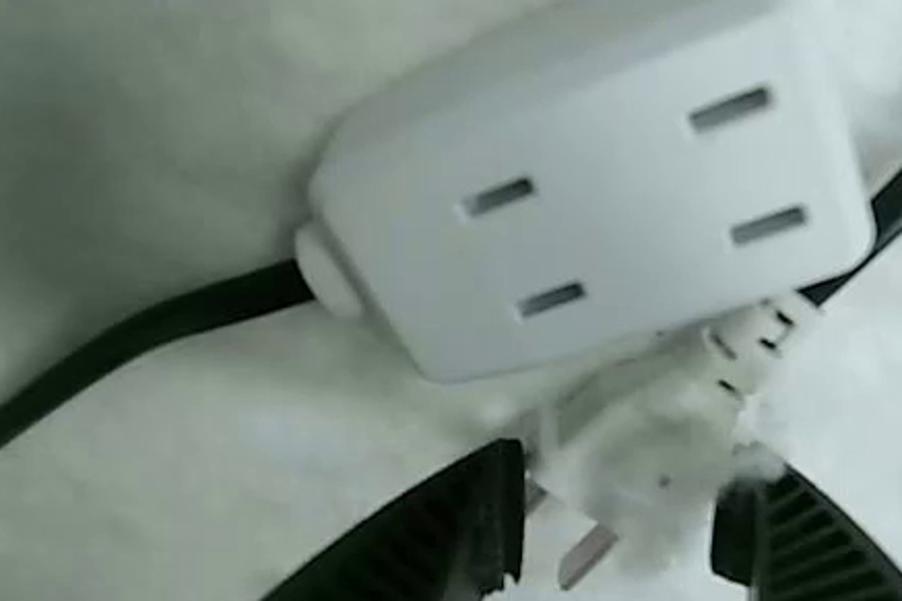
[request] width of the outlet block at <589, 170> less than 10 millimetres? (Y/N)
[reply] N
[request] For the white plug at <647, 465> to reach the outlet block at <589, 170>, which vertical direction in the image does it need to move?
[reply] up
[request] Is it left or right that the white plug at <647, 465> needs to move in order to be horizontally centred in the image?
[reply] left
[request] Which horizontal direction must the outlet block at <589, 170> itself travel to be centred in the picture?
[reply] left
